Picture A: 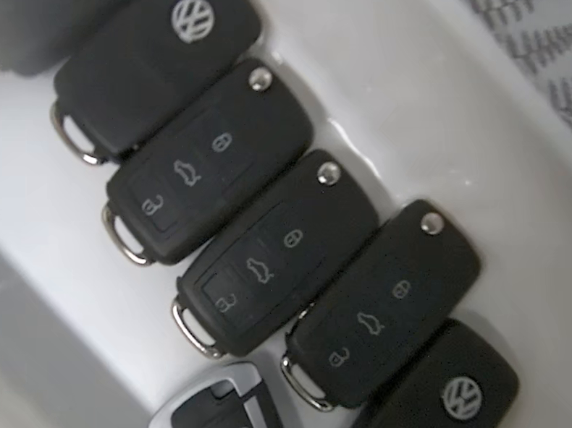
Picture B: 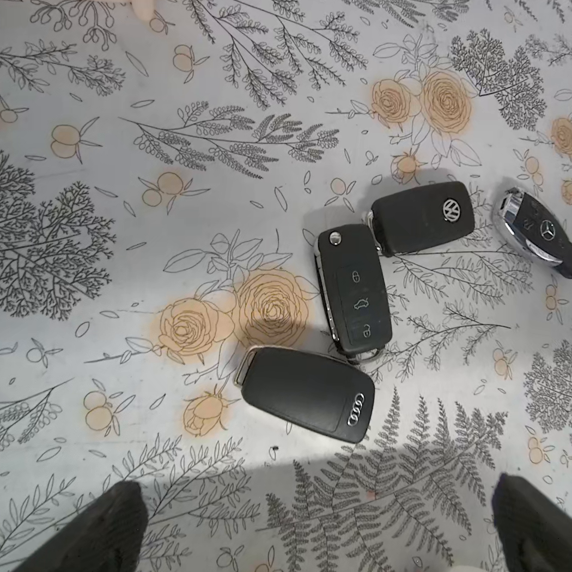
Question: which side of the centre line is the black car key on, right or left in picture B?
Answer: right

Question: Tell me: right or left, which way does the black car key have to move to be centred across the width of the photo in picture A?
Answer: left

